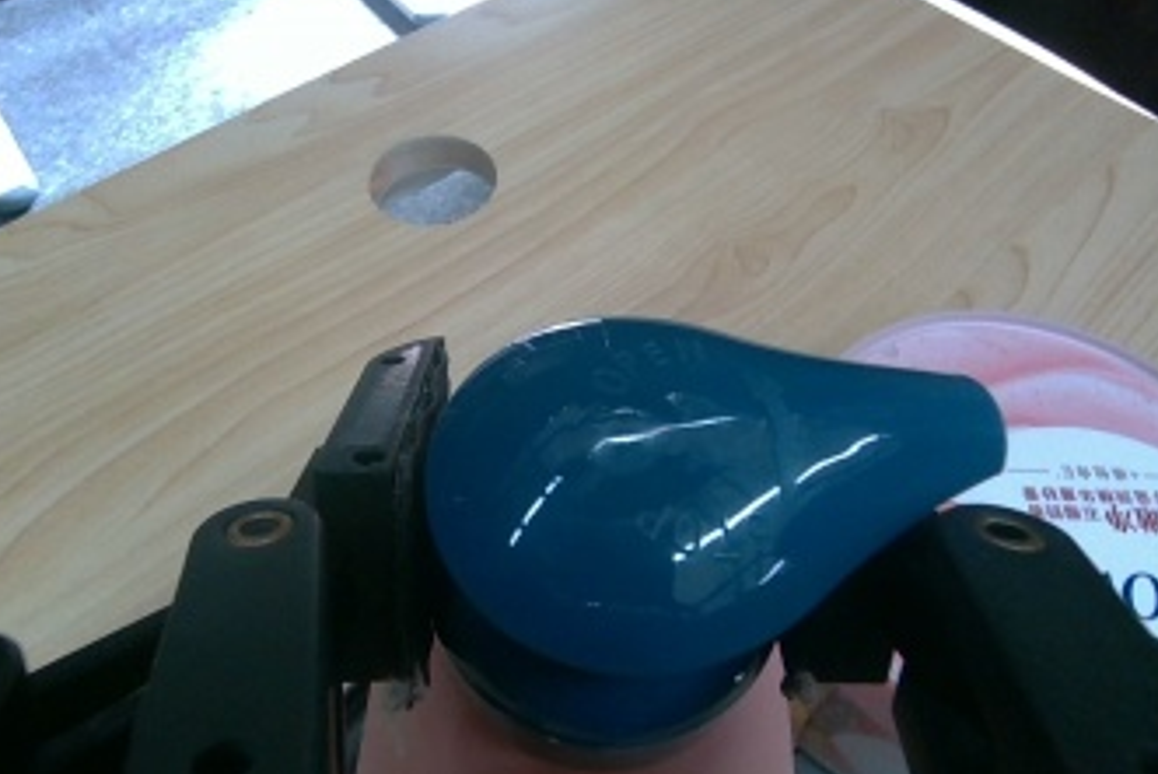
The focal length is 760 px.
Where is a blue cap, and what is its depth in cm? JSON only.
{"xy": [687, 499], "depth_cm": 7.2}
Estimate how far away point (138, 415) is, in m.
0.24
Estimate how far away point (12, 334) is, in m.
0.26
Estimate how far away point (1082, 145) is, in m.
0.30
